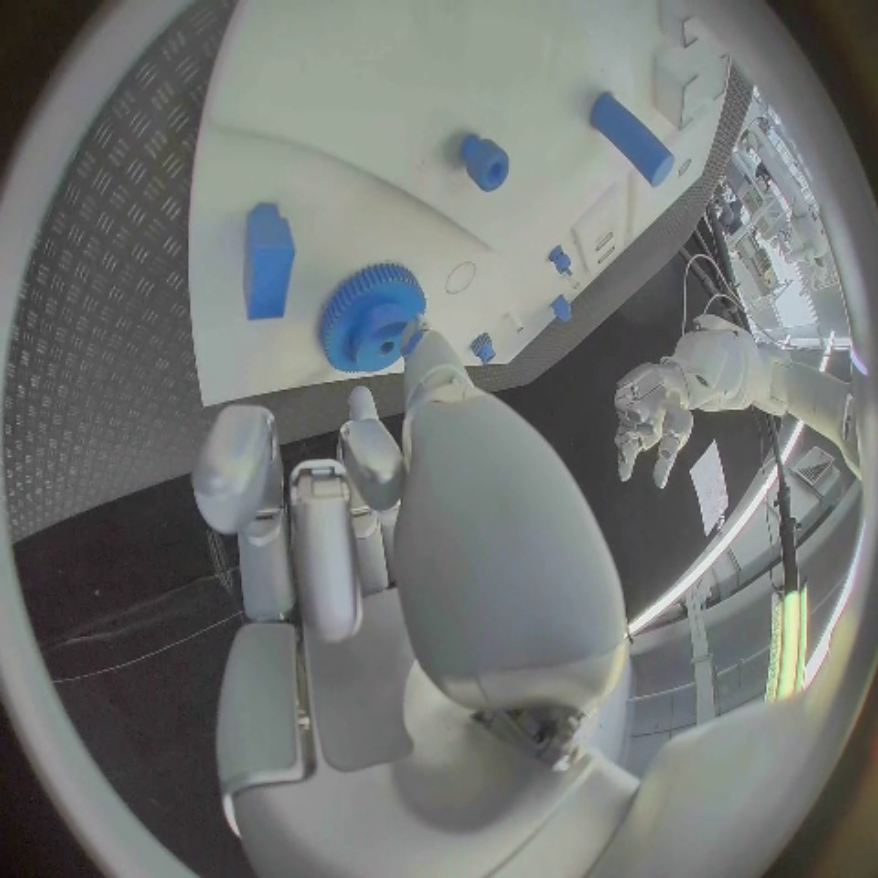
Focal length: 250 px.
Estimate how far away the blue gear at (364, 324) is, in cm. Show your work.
Real span ≈ 5.6 cm
Edge pixels: (340, 370), (397, 265)
Span in pixels = √((397 − 340)² + (370 − 265)²) = 119 px
Distance from the camera = focal length × real span ÷ span in pixels = 250 × 5.6 ÷ 119 = 11.8 cm
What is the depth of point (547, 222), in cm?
13.8
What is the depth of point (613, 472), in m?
0.852
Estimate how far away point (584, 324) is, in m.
0.480
